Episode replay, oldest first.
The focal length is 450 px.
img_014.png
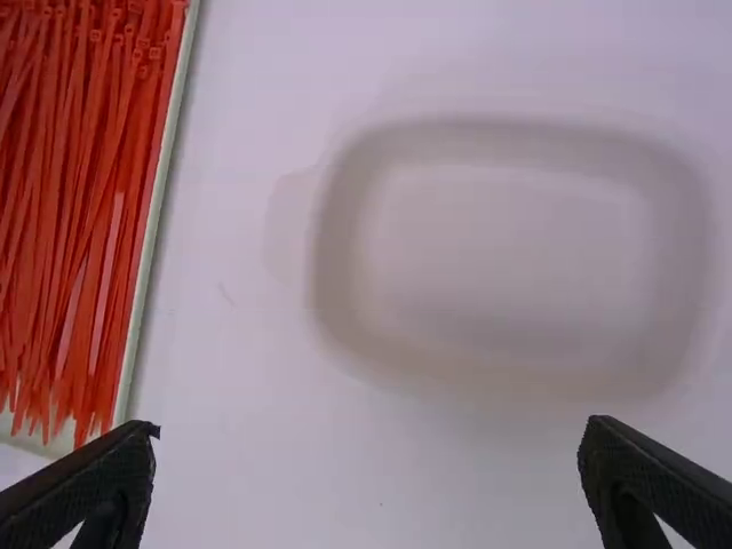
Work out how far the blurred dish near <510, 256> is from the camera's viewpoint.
Looks like 24.5 cm.
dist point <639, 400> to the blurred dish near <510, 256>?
Around 9.7 cm.
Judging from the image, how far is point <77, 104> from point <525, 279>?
Close to 32.1 cm.
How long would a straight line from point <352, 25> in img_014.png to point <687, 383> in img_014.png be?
27.6 cm
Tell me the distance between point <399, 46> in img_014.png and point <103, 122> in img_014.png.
About 20.8 cm.
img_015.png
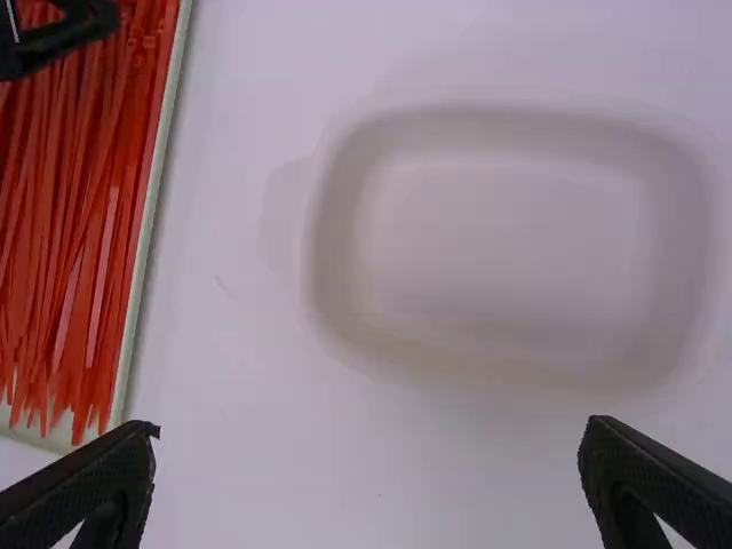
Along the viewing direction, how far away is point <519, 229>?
Roughly 24.3 cm.
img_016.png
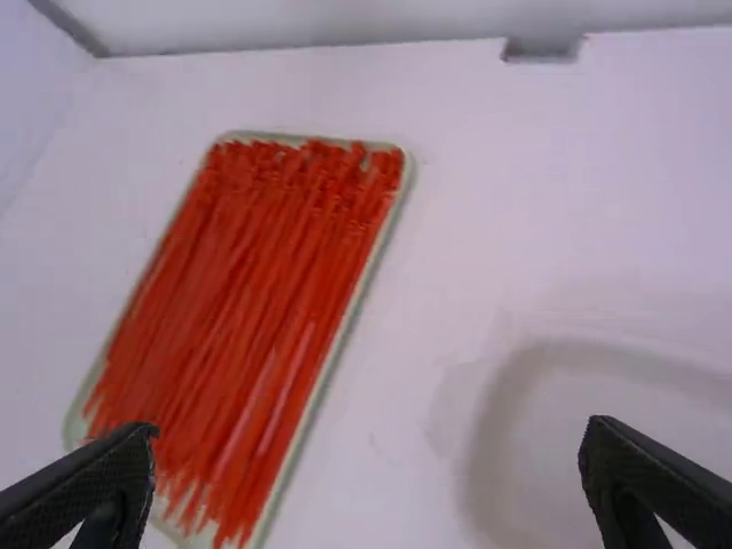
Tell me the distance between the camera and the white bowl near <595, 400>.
Its depth is about 27.4 cm.
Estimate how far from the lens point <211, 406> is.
38.0 cm.
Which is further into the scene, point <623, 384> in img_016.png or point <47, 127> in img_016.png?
It's point <47, 127> in img_016.png.
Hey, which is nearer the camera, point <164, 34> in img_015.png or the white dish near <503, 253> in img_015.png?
The nearer one is the white dish near <503, 253> in img_015.png.
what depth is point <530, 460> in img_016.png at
The depth is 27.6 cm.
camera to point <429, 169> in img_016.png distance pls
Somewhere near 39.3 cm.
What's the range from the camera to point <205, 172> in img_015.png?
About 29.5 cm.
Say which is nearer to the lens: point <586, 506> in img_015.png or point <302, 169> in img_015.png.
Point <586, 506> in img_015.png, I think.
